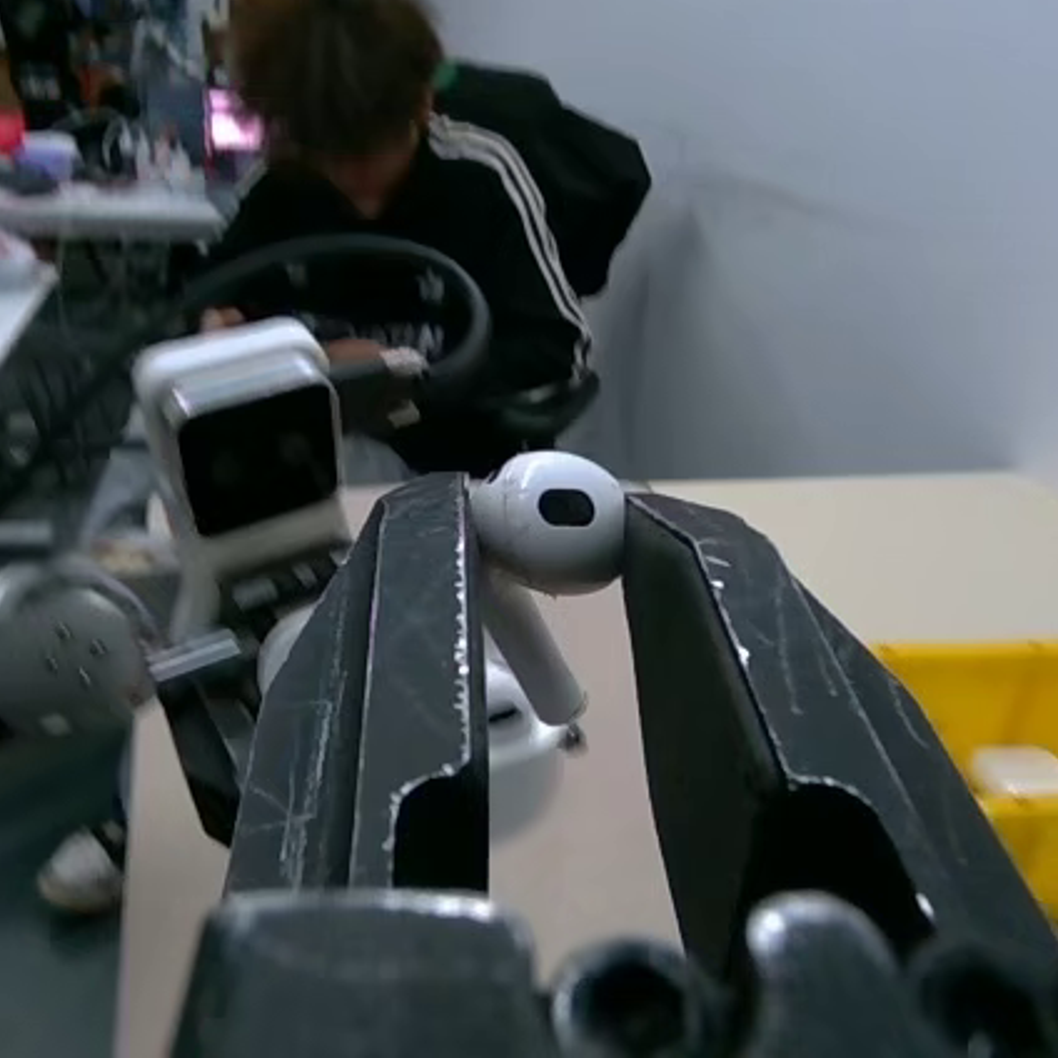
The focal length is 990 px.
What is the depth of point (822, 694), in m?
0.065
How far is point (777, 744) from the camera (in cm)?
6.2
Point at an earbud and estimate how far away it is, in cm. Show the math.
Pixel: (552, 510)
Edge pixels: (547, 452), (547, 592)
Apparent size = 592 - 452 = 140 px
Actual size ~ 1.4 cm
Distance = focal length * actual size / apparent size = 990 * 1.4 / 140 = 9.9 cm
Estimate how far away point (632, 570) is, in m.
0.095
